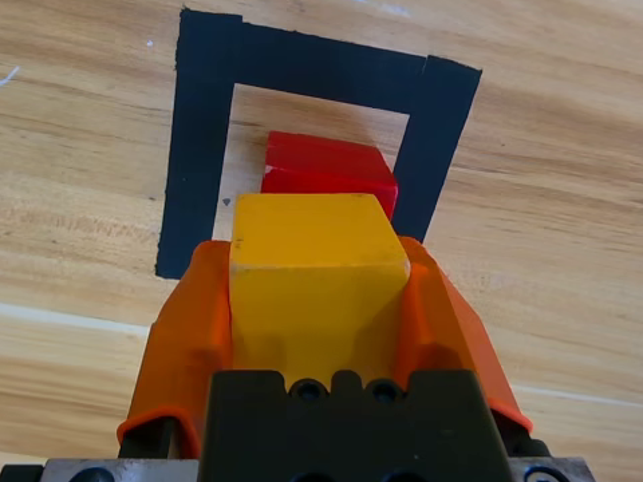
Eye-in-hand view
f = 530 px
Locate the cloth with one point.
no cloth in this image
Point to a red cube.
(328, 173)
At which pixel can you see the black tape rectangle, and how far away, in centimetres?
(196, 97), 17.9 cm
Where in the image can you see the yellow cube?
(318, 269)
